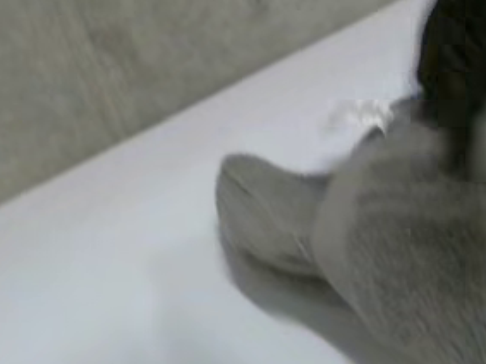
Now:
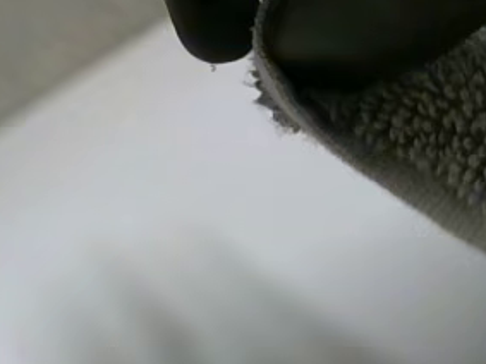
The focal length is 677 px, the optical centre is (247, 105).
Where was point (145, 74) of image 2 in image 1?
[83, 196]
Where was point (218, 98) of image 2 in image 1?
[131, 231]
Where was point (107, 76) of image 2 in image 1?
[53, 193]
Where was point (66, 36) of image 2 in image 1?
[22, 153]
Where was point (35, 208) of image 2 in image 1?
out of view
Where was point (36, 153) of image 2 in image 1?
out of view
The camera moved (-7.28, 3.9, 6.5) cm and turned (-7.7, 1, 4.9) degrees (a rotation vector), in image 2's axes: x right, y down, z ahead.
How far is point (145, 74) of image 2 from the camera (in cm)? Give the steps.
Match in image 1: (83, 196)
Lens distortion: small
Corrected for the turn = (83, 196) rotated by (7.7, -1, -4.9) degrees = (77, 119)
Parallax in x = 77 - 145 = -68 px
Pixels from centre = 77 - 247 = -170 px
Depth = (focal length × move right - pixels from centre × move ahead) / parallax = (677 × (-7.28) - (-170) × 6.5) / (-68) = (-4928.56 - (-1105)) / (-68) = -3823.56 / (-68) = 56.2 cm
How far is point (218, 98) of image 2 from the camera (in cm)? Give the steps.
Match in image 1: (131, 231)
Lens distortion: small
Corrected for the turn = (131, 231) rotated by (7.7, -1, -4.9) degrees = (128, 149)
Parallax in x = 128 - 218 = -90 px
Pixels from centre = 128 - 247 = -119 px
Depth = (focal length × move right - pixels from centre × move ahead) / parallax = (677 × (-7.28) - (-119) × 6.5) / (-90) = (-4928.56 - (-773.5)) / (-90) = -4155.06 / (-90) = 46.2 cm
